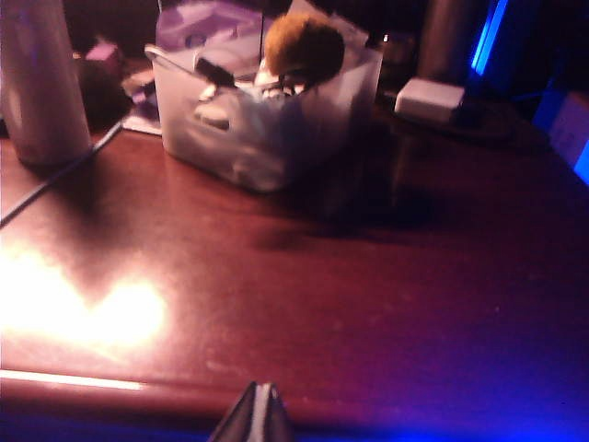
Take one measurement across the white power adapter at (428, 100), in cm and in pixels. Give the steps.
True size ≈ 7.6 cm
Endpoints: (398, 94), (458, 107)
Size in pixels = √((458 - 398)² + (107 - 94)²) = 61 px
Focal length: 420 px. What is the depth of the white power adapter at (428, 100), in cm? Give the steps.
Depth = focal length · true size / size in pixels = 420 · 7.6 / 61 = 52.3 cm
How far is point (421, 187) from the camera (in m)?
0.406
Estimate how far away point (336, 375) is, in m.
0.231
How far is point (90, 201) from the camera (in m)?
0.346
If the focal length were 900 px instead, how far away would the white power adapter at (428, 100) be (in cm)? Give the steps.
Depth = focal length · true size / size in pixels = 900 · 7.6 / 61 = 112.1 cm
